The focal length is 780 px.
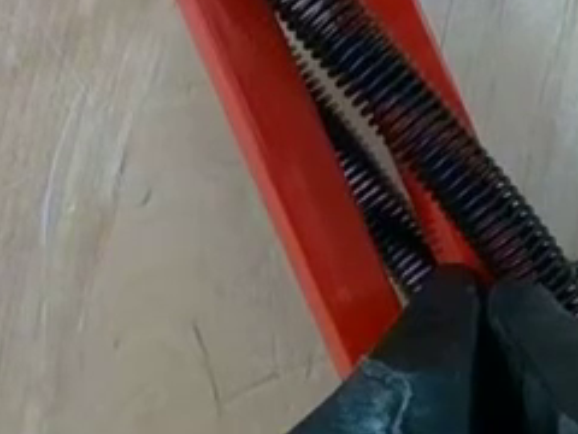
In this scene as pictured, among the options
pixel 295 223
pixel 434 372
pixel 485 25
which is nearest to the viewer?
pixel 434 372

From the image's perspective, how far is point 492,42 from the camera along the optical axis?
0.12m

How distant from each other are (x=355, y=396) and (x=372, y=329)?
3.1cm

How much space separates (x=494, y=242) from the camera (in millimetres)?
96

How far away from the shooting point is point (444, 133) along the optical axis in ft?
0.31

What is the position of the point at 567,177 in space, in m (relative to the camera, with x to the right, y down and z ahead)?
(0.046, -0.006, 0.123)

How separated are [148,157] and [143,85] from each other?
1.2cm

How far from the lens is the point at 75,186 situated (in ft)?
0.42

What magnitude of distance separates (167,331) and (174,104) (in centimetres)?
3.6

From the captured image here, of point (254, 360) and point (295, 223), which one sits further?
point (254, 360)

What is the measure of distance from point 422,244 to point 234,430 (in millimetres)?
44

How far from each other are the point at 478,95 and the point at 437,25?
0.044 feet

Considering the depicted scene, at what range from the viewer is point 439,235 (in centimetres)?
10.3

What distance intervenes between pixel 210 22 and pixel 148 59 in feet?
0.10

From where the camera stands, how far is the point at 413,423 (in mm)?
63

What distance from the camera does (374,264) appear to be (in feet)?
0.33

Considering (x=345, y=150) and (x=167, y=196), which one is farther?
(x=167, y=196)

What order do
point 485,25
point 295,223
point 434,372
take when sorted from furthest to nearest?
1. point 485,25
2. point 295,223
3. point 434,372

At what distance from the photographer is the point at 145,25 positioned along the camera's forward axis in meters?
0.13

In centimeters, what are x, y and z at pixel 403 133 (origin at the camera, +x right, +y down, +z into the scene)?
(1.4, -1.0, 9.6)

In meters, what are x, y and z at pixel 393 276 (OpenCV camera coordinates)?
(0.014, 0.008, 0.104)

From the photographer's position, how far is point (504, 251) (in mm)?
96

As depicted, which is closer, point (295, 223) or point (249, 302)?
point (295, 223)
